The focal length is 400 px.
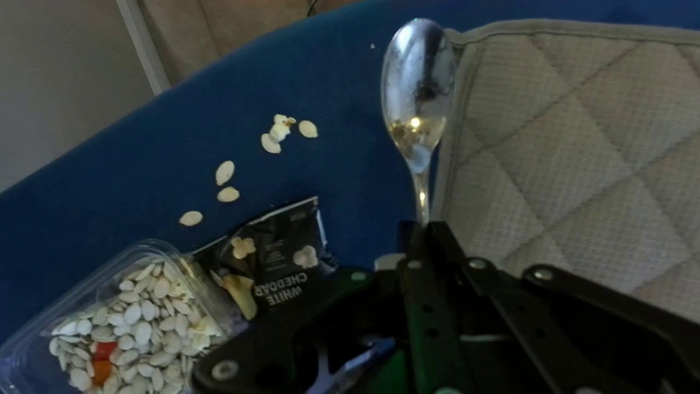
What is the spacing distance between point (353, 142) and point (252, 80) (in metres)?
0.103

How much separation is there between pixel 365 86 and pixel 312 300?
265 mm

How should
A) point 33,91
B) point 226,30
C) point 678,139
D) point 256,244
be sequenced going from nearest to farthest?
point 678,139, point 256,244, point 33,91, point 226,30

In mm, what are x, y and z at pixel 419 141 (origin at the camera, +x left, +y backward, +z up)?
(-30, -177, 26)

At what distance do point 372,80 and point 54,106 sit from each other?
0.748 meters

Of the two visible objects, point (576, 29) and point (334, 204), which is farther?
point (334, 204)

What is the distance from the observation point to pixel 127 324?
13.34 inches

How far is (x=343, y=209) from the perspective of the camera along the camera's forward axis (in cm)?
35.5

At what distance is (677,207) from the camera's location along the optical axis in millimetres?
209

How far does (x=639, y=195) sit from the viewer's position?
21.2 centimetres

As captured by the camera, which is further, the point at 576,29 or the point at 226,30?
the point at 226,30

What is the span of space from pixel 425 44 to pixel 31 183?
401 mm

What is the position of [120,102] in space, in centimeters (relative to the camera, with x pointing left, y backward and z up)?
(57.6, -99.6, 24.3)

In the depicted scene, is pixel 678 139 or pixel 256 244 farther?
pixel 256 244

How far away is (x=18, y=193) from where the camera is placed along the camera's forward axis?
384 millimetres

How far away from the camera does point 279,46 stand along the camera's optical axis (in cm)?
34.2

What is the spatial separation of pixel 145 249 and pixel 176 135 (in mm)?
108

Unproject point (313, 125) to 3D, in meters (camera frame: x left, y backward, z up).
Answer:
(0.034, -0.347, 0.065)

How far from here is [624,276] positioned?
0.213 meters

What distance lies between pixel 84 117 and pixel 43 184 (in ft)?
1.857

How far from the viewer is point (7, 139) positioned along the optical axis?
65.7 cm

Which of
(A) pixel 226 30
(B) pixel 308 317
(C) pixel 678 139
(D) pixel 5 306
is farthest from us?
(A) pixel 226 30

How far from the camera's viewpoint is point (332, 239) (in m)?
0.357
